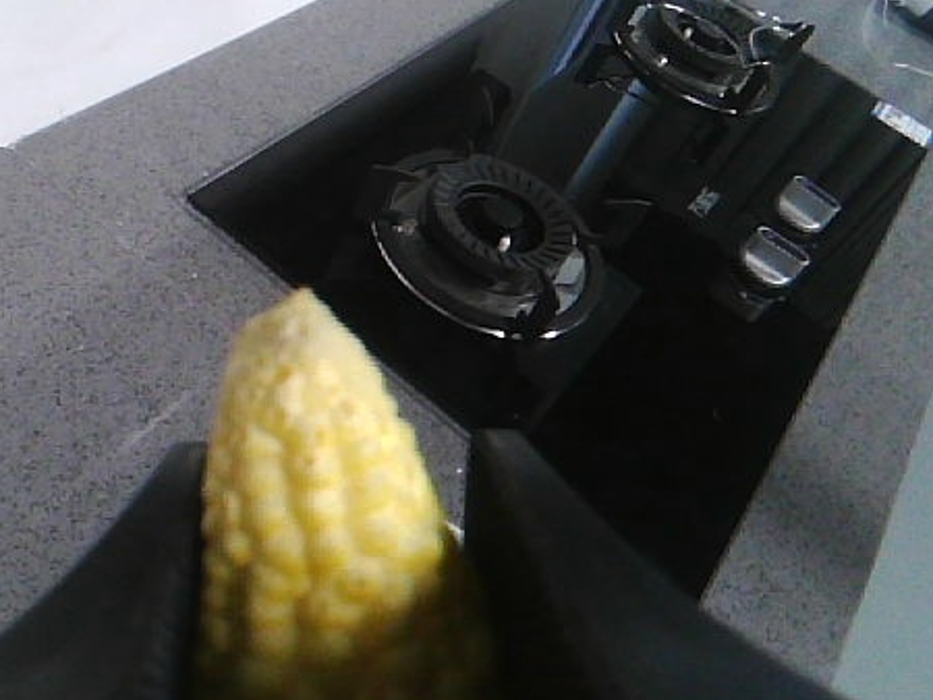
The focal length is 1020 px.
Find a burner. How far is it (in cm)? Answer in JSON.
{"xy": [473, 230], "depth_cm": 70.9}
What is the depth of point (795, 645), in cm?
58.8
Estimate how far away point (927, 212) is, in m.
0.97
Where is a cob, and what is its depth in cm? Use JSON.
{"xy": [345, 663], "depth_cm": 8.5}
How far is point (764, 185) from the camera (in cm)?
90.7
